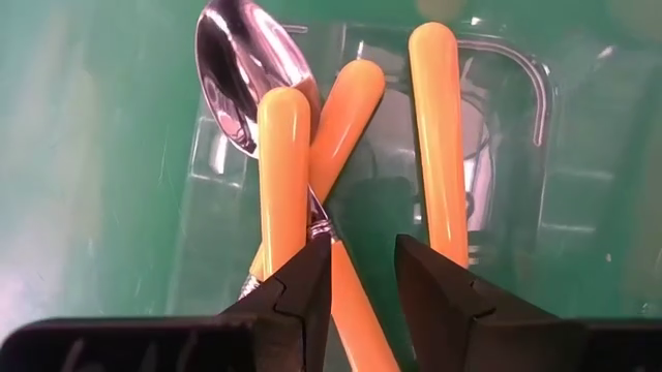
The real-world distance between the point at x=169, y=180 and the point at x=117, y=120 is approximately 4 cm.
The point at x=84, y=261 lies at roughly 15 cm from the camera.
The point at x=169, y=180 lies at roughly 15 cm from the camera.
